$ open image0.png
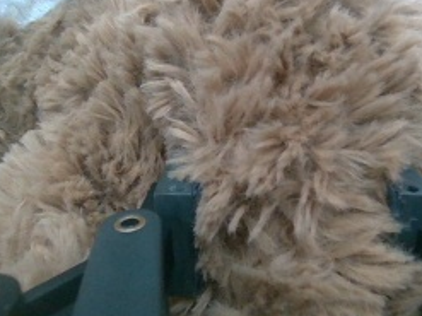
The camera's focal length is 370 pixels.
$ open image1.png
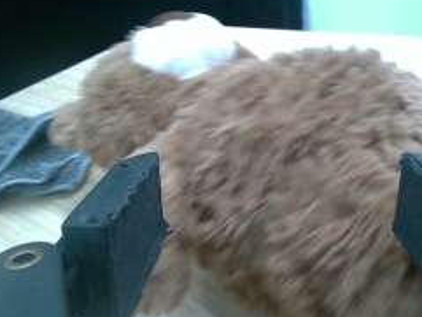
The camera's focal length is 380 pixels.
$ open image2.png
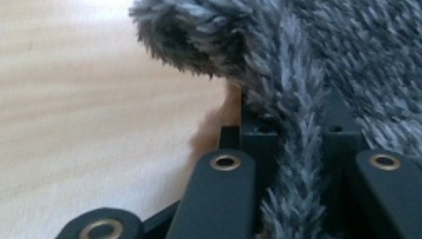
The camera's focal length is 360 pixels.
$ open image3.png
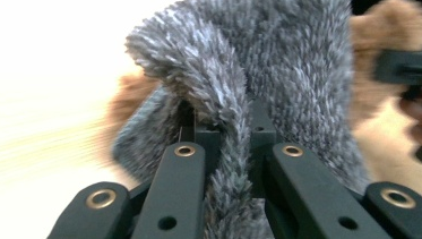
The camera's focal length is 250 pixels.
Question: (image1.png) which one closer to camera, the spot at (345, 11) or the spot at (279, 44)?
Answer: spot at (279, 44)

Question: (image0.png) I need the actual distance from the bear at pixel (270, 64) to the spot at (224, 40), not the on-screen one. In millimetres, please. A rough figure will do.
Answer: 12

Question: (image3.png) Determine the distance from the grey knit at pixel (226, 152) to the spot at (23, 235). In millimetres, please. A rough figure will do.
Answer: 127

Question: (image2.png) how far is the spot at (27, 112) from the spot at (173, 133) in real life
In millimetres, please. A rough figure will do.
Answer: 70

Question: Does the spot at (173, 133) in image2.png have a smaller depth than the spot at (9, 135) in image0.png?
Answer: nope

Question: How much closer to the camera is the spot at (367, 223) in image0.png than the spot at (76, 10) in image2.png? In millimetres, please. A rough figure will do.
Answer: 164

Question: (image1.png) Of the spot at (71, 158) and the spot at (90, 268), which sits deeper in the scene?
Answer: spot at (71, 158)

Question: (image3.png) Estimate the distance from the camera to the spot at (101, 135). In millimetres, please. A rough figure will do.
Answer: 184

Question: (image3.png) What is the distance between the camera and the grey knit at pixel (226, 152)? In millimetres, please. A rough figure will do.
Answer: 86

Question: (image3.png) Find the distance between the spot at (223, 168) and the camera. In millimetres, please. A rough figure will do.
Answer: 86

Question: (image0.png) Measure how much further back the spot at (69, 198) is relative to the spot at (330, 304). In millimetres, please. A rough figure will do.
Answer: 25

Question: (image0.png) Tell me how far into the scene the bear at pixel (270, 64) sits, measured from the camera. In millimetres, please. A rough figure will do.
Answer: 78

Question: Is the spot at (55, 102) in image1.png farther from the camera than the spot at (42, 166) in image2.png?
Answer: yep

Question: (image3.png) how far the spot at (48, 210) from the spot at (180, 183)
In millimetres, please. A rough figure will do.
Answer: 124

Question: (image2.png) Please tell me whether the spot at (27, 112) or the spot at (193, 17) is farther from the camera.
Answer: spot at (27, 112)

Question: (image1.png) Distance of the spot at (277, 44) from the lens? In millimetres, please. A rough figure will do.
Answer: 513

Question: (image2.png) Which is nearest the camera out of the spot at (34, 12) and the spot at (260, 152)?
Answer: spot at (260, 152)

